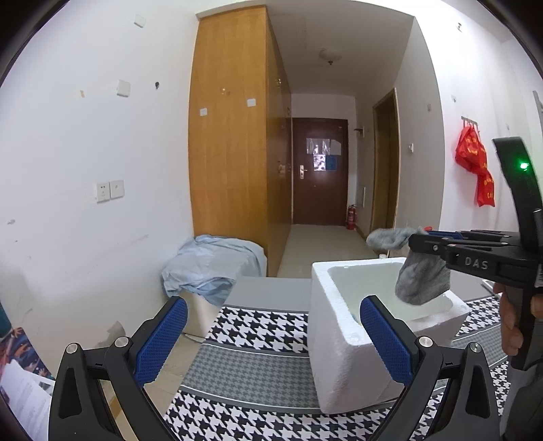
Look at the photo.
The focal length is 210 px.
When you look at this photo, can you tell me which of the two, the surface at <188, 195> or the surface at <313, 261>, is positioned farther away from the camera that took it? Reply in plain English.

Of the surface at <188, 195> and the surface at <313, 261>, the one farther from the camera is the surface at <313, 261>.

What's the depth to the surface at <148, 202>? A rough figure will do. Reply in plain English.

The surface at <148, 202> lies at roughly 3 ft from the camera.

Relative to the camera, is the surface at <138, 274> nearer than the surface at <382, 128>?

yes

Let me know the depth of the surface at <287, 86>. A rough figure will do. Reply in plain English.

The depth at the surface at <287, 86> is 9 ft.

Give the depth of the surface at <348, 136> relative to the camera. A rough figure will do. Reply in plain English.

The surface at <348, 136> lies at roughly 11 ft from the camera.

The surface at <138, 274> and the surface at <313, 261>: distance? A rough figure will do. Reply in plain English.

The estimated distance from the surface at <313, 261> to the surface at <138, 274> is 6 ft.

